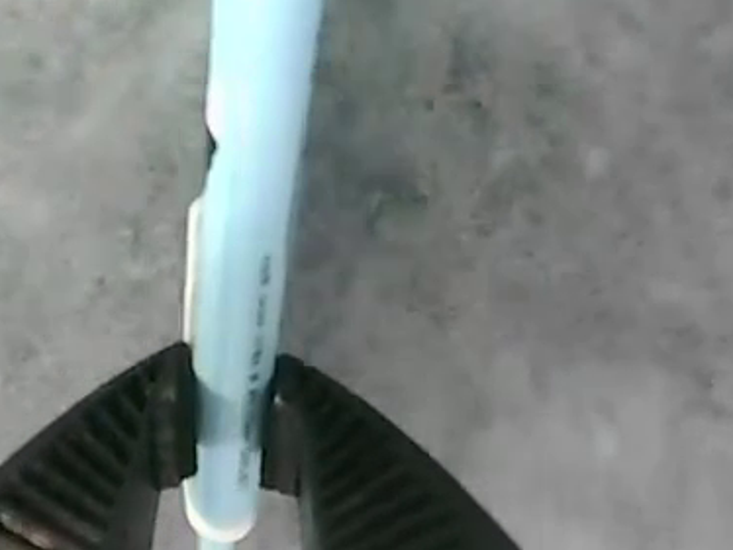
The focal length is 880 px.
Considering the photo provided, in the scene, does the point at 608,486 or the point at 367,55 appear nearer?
the point at 367,55

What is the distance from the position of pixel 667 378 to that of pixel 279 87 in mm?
72

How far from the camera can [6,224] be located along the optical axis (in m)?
0.121

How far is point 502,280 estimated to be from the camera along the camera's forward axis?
12.1cm

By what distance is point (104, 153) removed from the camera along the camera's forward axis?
11.4 cm

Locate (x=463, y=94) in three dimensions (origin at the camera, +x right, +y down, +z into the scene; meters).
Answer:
(0.012, -0.022, 0.107)

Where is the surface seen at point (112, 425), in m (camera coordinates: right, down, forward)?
(-0.031, 0.019, 0.107)

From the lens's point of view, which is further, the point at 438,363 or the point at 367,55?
the point at 438,363

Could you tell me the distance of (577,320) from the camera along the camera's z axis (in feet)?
0.408

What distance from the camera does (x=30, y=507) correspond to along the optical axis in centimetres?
9.2

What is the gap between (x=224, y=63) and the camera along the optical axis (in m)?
0.093

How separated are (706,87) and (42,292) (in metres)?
0.093

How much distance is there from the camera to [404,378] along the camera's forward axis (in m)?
0.132

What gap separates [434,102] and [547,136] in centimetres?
1.4

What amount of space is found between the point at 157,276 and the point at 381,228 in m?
0.033

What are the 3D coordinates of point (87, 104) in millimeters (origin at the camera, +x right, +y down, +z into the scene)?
(-36, -22, 110)

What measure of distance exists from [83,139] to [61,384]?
0.143ft

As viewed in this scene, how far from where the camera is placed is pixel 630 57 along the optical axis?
10.3 centimetres

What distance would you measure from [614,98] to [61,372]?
0.293ft

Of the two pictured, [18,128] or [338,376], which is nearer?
[18,128]

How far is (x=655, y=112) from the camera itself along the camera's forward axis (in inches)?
4.21
